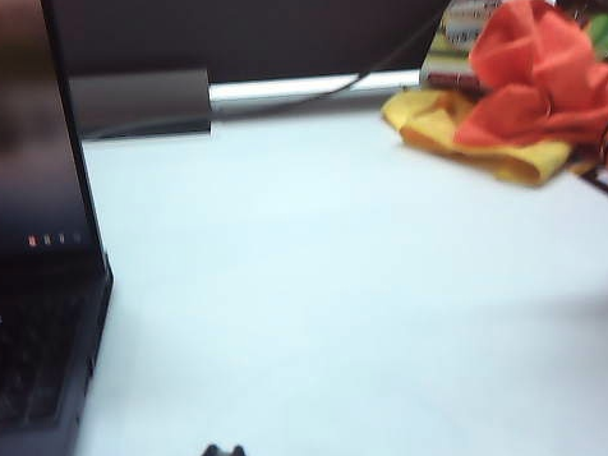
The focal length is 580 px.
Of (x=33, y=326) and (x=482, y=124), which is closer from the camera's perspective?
(x=33, y=326)

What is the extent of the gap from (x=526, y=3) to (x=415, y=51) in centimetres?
20.7

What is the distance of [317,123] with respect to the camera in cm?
69.8

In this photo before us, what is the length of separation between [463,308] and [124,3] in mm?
553

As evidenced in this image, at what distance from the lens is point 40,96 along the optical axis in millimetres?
350

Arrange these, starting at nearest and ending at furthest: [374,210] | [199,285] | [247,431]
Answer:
1. [247,431]
2. [199,285]
3. [374,210]

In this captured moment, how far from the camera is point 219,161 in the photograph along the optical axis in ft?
2.018

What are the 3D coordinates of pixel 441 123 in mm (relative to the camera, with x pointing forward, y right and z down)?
(622, 145, -111)

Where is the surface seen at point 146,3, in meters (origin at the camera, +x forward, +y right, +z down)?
(0.700, -0.193, -0.275)

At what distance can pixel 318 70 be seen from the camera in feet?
2.584

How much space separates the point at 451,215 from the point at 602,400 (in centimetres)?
20.7

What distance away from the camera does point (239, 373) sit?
343 mm

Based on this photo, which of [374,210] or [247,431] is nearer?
[247,431]

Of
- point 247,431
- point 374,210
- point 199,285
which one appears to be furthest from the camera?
point 374,210

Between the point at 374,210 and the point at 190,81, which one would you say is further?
the point at 190,81

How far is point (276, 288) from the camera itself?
1.364ft

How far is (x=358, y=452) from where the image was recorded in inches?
11.53

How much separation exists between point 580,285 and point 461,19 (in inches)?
14.48

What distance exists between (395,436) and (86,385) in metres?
0.172

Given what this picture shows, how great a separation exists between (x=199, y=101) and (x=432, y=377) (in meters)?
0.527

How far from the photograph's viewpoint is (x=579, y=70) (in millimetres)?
553

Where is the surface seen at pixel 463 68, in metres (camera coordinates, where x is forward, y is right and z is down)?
(0.642, 0.173, -0.174)

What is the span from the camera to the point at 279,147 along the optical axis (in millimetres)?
641
